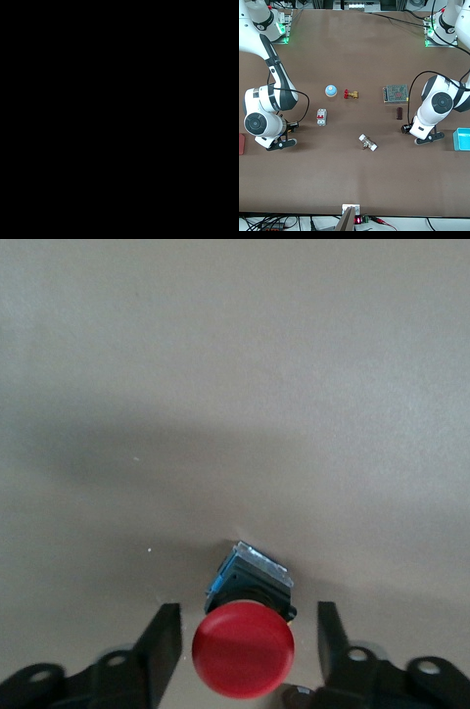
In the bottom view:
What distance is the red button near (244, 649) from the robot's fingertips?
0.027 m
